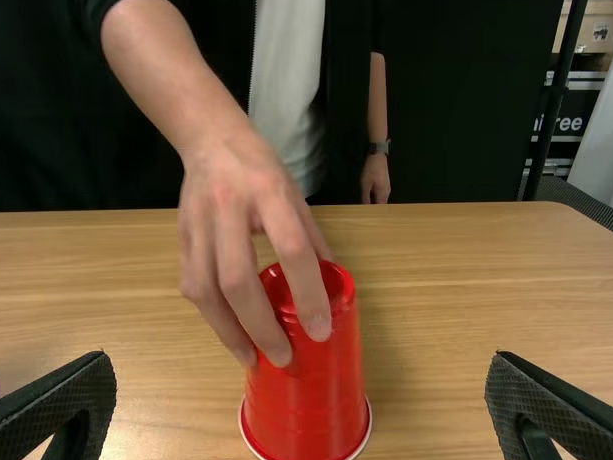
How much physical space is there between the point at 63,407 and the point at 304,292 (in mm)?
127

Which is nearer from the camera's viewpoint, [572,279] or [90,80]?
[572,279]

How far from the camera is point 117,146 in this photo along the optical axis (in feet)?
2.015

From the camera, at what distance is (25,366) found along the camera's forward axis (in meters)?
0.324

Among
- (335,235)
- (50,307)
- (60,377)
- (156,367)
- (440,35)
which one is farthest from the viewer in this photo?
(440,35)

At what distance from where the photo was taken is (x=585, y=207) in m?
1.755

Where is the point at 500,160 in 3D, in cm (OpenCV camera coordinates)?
(48.0, -17.2, 96.4)

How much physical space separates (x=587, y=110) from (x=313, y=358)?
2.507 m

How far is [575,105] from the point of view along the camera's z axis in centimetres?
209.1

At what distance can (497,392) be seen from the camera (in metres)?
0.090

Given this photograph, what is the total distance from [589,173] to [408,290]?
215.9cm

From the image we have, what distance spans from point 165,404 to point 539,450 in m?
0.277

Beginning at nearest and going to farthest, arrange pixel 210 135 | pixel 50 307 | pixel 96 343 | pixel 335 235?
1. pixel 210 135
2. pixel 96 343
3. pixel 50 307
4. pixel 335 235

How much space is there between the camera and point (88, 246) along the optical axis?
1.697 feet

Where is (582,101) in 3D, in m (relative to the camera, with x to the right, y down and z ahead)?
(1.471, -0.686, 2.078)

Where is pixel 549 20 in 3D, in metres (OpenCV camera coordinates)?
(0.532, -0.460, 0.853)

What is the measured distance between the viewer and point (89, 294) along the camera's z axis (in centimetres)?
41.9

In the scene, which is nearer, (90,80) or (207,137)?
(207,137)

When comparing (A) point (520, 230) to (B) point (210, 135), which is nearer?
(B) point (210, 135)

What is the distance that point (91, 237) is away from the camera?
0.542 metres

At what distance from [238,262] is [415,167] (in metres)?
0.820

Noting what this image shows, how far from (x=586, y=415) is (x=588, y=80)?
8.417ft

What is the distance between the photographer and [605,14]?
2.037 metres
